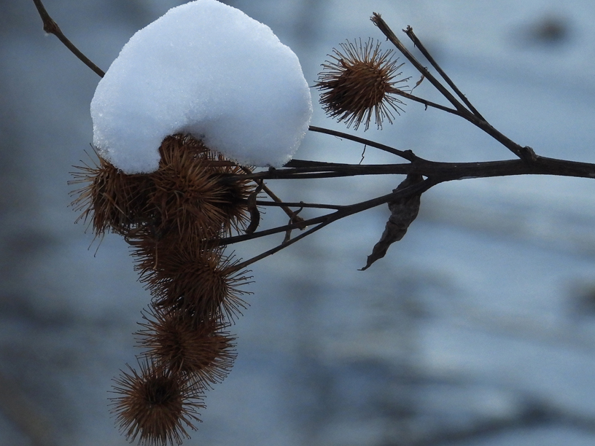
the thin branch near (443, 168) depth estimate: 29 centimeters.
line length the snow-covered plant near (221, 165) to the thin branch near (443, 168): 7 centimeters.
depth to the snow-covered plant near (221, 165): 27 centimeters.
